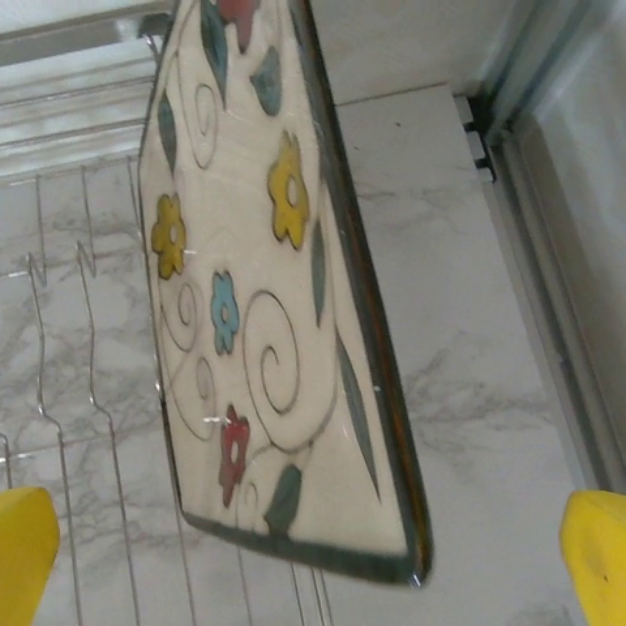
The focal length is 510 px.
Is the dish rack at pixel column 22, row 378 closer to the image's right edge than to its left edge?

No.

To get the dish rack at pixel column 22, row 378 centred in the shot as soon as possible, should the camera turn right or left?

Left.

